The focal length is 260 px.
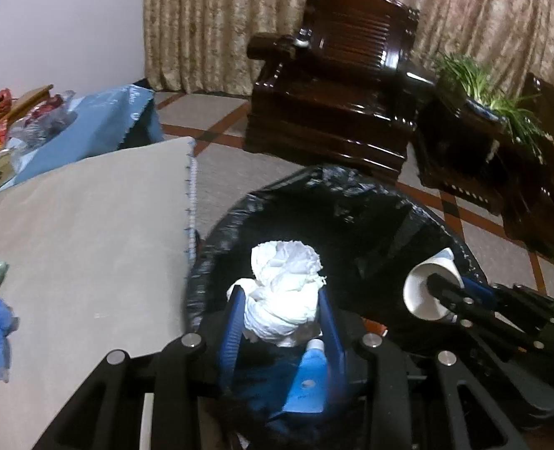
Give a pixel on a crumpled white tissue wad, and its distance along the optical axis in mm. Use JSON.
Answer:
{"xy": [284, 291], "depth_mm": 123}

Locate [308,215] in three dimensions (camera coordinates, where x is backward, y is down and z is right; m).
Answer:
(-0.326, -0.012, 0.040)

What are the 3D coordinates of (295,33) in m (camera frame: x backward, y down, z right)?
(-1.434, -1.362, 0.121)

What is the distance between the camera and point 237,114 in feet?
5.463

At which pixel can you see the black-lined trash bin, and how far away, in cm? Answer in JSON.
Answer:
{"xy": [363, 216], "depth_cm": 32.5}

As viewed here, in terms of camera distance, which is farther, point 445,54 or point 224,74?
point 224,74

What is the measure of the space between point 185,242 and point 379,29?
64.26 inches

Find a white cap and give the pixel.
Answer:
(316, 345)

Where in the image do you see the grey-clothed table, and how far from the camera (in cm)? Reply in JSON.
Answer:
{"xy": [72, 225], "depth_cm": 29.1}

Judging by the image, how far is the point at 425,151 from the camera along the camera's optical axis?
50.67 inches

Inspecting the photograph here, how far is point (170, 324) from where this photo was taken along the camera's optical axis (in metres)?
0.220

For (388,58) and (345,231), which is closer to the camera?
(345,231)

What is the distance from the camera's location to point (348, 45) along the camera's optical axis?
123.7 centimetres

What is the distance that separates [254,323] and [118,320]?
18.5 cm

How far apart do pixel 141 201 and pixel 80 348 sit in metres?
0.221

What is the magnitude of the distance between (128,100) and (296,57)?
3.264 ft

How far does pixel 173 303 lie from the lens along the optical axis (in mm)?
238

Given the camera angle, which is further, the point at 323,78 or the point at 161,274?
the point at 323,78

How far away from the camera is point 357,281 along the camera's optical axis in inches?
13.41

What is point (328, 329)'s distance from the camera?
0.094 meters

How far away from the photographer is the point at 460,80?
0.975 m
